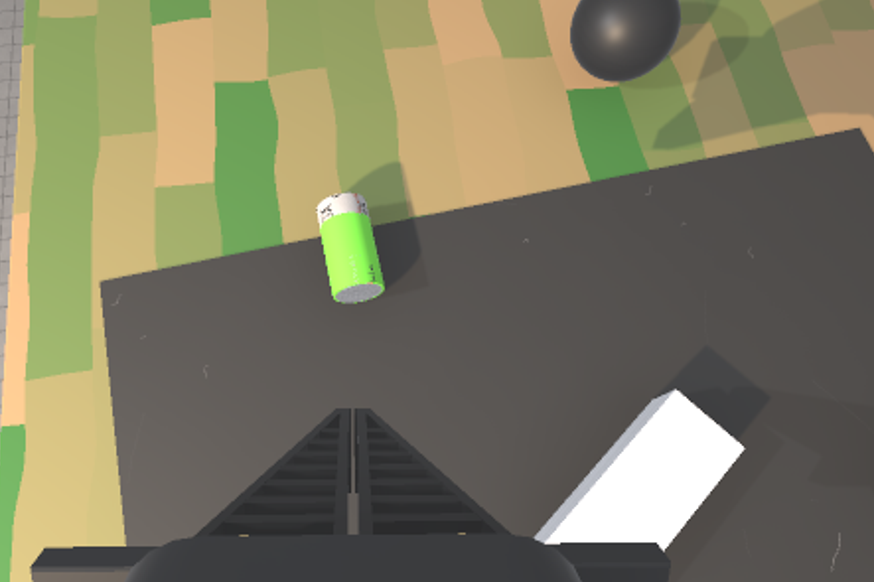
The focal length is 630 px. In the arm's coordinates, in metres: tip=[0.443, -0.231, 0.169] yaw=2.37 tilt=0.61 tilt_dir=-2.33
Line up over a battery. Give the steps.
Battery: at (350, 247)
Spot straight below the gripper: (355, 467)
Gap right in the image: about -0.003 m
Gap up in the image: about 0.102 m
Image right, in the arm's axes = (cos(yaw), sin(yaw)) = (cos(2.37), sin(2.37)) = (-0.717, 0.697)
Image up, in the arm's axes = (-sin(yaw), cos(yaw)) = (-0.697, -0.717)
Move = gap right * image right + gap up * image up = -0.003 * (-0.717, 0.697) + 0.102 * (-0.697, -0.717) = (-0.069, -0.075) m
Target = tip + move = (0.443, -0.231) + (-0.069, -0.075) = (0.374, -0.306) m
Length of the move = sqrt((-0.069)^2 + (-0.075)^2) = 0.102 m
Lined up before moving (within 0.02 m)? 0.102 >= 0.02, so no
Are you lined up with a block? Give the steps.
Block: at (648, 478)
Spot straight below the gripper: (355, 467)
Gap right in the image: about 0.126 m
Gap up in the image: about -0.007 m
Image right, in the arm's axes = (cos(yaw), sin(yaw)) = (cos(2.37), sin(2.37)) = (-0.717, 0.697)
Image up, in the arm's axes = (-sin(yaw), cos(yaw)) = (-0.697, -0.717)
Move = gap right * image right + gap up * image up = 0.126 * (-0.717, 0.697) + (-0.007) * (-0.697, -0.717) = (-0.085, 0.093) m
Target = tip + move = (0.443, -0.231) + (-0.085, 0.093) = (0.358, -0.138) m
Length of the move = sqrt((-0.085)^2 + 0.093^2) = 0.126 m
Lined up (within 0.02 m)? 0.126 >= 0.02, so no
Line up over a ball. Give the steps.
Ball: at (626, 24)
Spot straight below the gripper: (355, 467)
Gap right in the image: about 0.139 m
Gap up in the image: about 0.218 m
Image right, in the arm's axes = (cos(yaw), sin(yaw)) = (cos(2.37), sin(2.37)) = (-0.717, 0.697)
Image up, in the arm's axes = (-sin(yaw), cos(yaw)) = (-0.697, -0.717)
Move = gap right * image right + gap up * image up = 0.139 * (-0.717, 0.697) + 0.218 * (-0.697, -0.717) = (-0.252, -0.059) m
Target = tip + move = (0.443, -0.231) + (-0.252, -0.059) = (0.191, -0.290) m
Length of the move = sqrt((-0.252)^2 + (-0.059)^2) = 0.259 m
Lined up before moving (within 0.02 m)? 0.259 >= 0.02, so no
